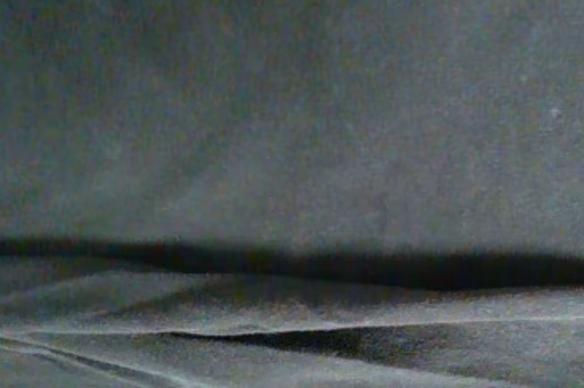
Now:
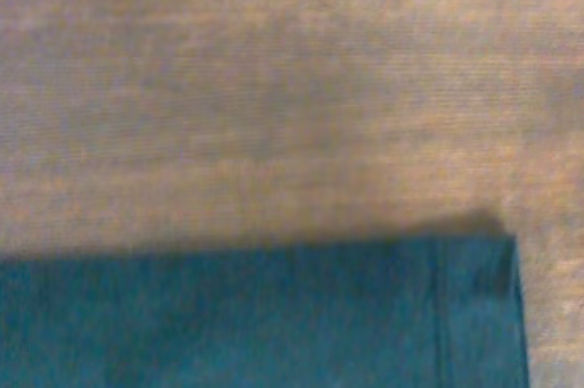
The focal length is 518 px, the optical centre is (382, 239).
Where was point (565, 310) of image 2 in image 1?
out of view
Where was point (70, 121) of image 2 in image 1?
out of view
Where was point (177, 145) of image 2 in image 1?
out of view
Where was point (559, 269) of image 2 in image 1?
out of view
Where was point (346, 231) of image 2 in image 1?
out of view
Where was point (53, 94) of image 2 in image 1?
out of view
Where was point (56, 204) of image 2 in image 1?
out of view
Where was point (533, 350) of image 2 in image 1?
out of view
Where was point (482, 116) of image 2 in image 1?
out of view
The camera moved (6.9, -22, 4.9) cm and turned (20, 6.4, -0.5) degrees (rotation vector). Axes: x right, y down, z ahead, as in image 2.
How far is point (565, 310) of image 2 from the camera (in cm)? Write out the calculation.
In image 1: out of view, so can't triangulate
Depth ~ 15.5 cm
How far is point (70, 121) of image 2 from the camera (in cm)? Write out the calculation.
In image 1: out of view, so can't triangulate
Depth ~ 17.1 cm
